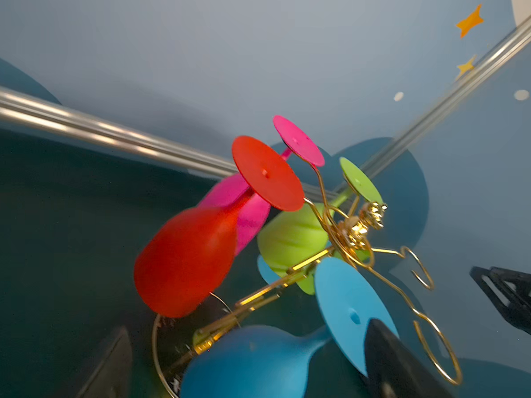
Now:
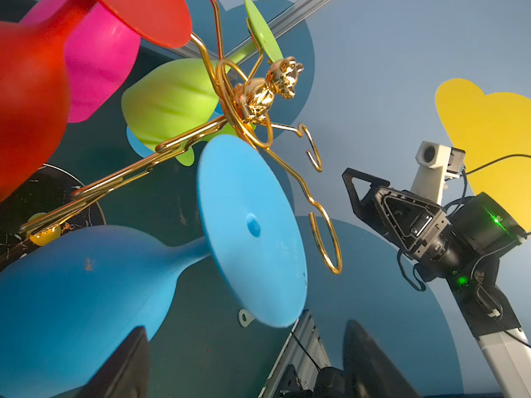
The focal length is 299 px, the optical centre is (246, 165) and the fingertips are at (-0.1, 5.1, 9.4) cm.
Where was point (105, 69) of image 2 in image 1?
[250, 220]
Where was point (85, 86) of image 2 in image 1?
[241, 233]
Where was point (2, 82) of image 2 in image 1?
[210, 238]
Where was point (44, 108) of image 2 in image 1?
[226, 249]
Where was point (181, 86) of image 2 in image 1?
[300, 225]
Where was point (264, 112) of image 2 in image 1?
[363, 240]
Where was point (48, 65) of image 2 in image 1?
[229, 225]
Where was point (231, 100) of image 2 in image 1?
[335, 234]
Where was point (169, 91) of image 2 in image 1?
[291, 229]
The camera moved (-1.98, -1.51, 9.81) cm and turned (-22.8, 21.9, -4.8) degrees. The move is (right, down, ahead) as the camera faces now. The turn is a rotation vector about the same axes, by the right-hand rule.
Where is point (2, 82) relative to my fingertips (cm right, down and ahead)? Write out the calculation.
Same point in image 1: (210, 238)
Lens distortion: small
Without the rotation = (210, 238) rotated by (22.8, -21.9, 4.8) degrees = (80, 108)
Shift in x = 80 - 2 = 78 px
Pixels from centre = 80 - 246 = -166 px
Depth = (focal length · move right - pixels from centre · move ahead) / shift = (299 · (-1.98) - (-166) · 9.81) / 78 = (-592.02 - (-1628.46)) / 78 = 1036.44 / 78 = 13.3 cm
Right of the camera ≈ -10.8 cm
Down from the camera ≈ -3.5 cm
Offset = (right, down, depth) - fingertips = (-10.8, -3.5, 13.3) - (-0.1, 5.1, 9.4) = (-10.7, -8.6, 3.9) cm
Is that point where the fingertips would close? no
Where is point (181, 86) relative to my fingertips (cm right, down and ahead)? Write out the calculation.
Same point in image 1: (300, 225)
Lens distortion: small, but non-square pixels can throw off triangulation
Depth by eye ≈ 30.3 cm
Right of the camera ≈ -6.5 cm
Down from the camera ≈ -7.4 cm
Offset = (right, down, depth) - fingertips = (-6.5, -7.4, 30.3) - (-0.1, 5.1, 9.4) = (-6.4, -12.5, 20.9) cm
Is that point where the fingertips would close? no
